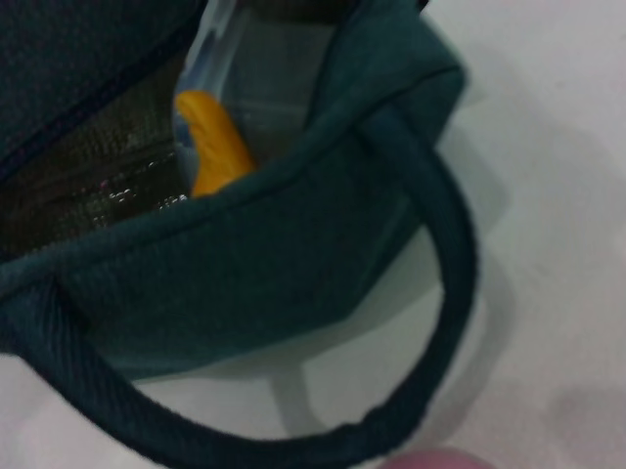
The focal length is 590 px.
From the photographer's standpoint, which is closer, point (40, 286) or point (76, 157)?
point (40, 286)

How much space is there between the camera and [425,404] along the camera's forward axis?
19.1 cm

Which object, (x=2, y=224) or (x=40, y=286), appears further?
(x=2, y=224)

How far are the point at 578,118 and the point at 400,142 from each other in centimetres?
21.5

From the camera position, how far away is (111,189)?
1.240 feet

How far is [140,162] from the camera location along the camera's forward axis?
38.0cm

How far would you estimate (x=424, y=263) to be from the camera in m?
0.32

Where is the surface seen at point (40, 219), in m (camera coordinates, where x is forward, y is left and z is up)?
(0.369, 0.172, 0.011)

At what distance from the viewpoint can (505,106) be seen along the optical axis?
0.35m

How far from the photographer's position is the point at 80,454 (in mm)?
304

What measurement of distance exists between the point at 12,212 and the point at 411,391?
0.919 feet

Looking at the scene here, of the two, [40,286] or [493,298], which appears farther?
[493,298]

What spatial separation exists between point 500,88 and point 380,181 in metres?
0.20

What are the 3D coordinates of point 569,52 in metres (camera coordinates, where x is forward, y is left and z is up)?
(0.360, -0.150, 0.111)

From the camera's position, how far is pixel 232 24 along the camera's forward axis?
0.22m

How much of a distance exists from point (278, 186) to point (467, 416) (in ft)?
0.53

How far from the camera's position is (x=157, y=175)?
14.96 inches

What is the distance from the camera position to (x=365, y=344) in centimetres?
30.3

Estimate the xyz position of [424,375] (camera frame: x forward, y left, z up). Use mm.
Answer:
(193, -34, -45)

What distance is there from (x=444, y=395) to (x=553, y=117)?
17.1 centimetres

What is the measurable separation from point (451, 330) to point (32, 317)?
0.12 m
